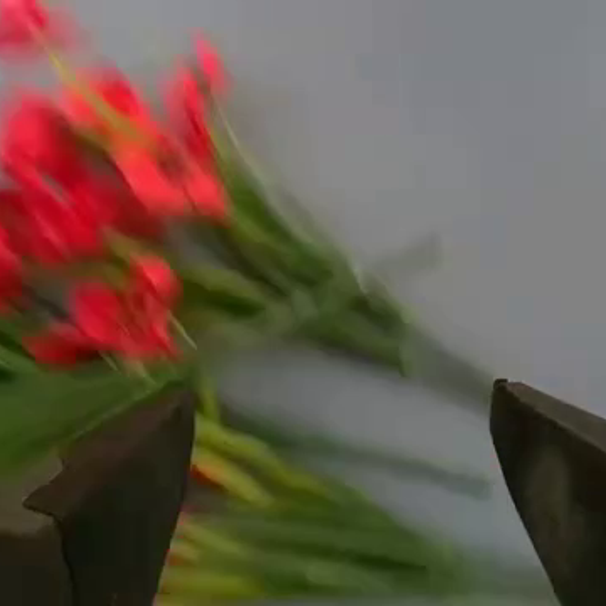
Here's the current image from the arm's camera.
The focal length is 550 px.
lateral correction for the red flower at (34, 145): left
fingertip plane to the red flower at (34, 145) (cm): 11.6
